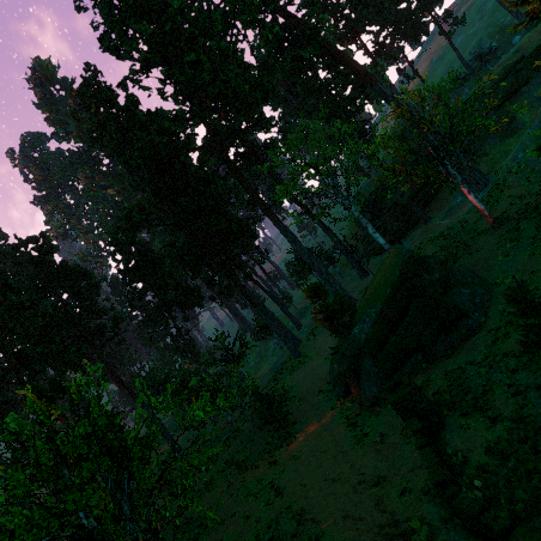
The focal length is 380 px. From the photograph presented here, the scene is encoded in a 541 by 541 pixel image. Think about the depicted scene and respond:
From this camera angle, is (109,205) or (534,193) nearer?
(534,193)

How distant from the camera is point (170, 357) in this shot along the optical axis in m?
61.3

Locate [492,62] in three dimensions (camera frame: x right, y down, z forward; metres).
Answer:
(33.95, -32.00, 62.52)

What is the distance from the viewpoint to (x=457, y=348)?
63.1ft

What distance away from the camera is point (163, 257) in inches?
1646

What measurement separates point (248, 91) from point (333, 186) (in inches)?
458

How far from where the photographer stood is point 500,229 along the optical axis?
24.3 m

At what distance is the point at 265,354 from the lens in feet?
181

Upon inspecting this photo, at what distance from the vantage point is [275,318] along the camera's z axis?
39395 millimetres

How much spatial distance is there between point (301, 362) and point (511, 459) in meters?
22.6

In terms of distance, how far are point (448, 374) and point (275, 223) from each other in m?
22.1

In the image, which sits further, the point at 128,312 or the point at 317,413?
the point at 128,312

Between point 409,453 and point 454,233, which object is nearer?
point 409,453

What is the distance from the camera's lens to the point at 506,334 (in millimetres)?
17601

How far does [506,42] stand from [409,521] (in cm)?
7148

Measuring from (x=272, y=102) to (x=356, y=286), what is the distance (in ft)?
69.3

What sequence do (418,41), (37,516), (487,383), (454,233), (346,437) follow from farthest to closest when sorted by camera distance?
(418,41) → (454,233) → (346,437) → (487,383) → (37,516)

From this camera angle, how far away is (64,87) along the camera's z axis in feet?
234

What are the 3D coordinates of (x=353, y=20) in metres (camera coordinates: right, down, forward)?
(10.53, -32.24, 50.97)

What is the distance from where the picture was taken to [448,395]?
16649mm

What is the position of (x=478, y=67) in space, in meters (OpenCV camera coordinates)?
(30.73, -30.27, 60.35)

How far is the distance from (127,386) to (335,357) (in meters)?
26.7

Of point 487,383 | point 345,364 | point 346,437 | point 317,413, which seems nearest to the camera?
point 487,383
